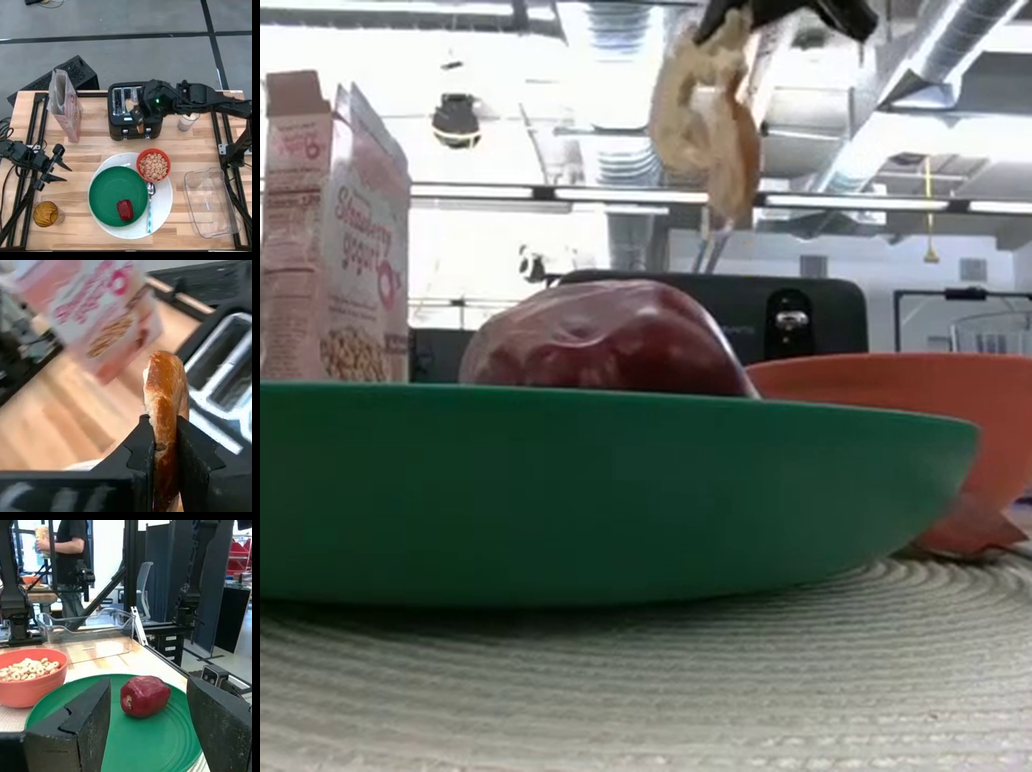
Depth reading at the toasted bagel seen at (165, 403)? Reply in plain English.
I'd estimate 9.3 centimetres.
Depth reading at the surface at (162, 346)? Reply in plain English.
I'd estimate 52.3 centimetres.
Depth reading at the surface at (223, 368)? Reply in plain English.
I'd estimate 29.2 centimetres.
Depth reading at the surface at (210, 453)? Reply in plain English.
I'd estimate 6.6 centimetres.
Depth reading at the surface at (174, 386)? Reply in plain English.
I'd estimate 10.4 centimetres.
Depth reading at the surface at (94, 308)? Reply in plain English.
I'd estimate 37.5 centimetres.
From the camera, how far is the surface at (2, 389)? Reply in plain English.
57.7 centimetres, roughly.
Distance of the surface at (117, 353) from the lens? Reply in plain English.
The camera is 48.0 centimetres from the surface at (117, 353).
